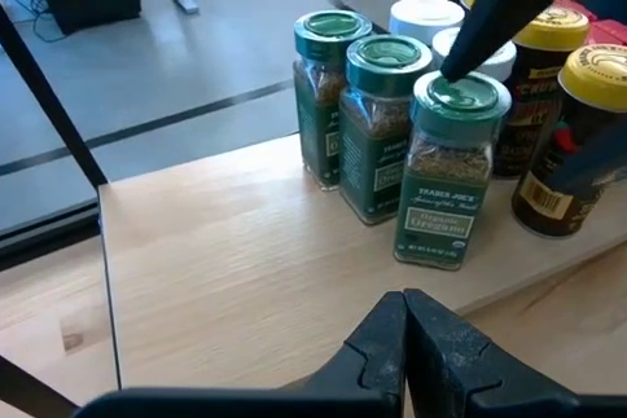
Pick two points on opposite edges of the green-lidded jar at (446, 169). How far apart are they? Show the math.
True size ≈ 4.1 cm
Endpoints: (406, 164), (489, 175)
Size in pixels = sqrt((489 - 406)^2 + (175 - 164)^2) = 84 px
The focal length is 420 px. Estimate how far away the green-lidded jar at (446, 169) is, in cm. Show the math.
Distance from the camera = focal length * true size / size in pixels = 420 * 4.1 / 84 = 20.5 cm
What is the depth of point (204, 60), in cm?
219.5
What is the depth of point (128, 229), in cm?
27.7
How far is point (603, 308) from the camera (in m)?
0.294
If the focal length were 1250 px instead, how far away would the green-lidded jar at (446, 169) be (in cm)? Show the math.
Distance from the camera = focal length * true size / size in pixels = 1250 * 4.1 / 84 = 61.0 cm
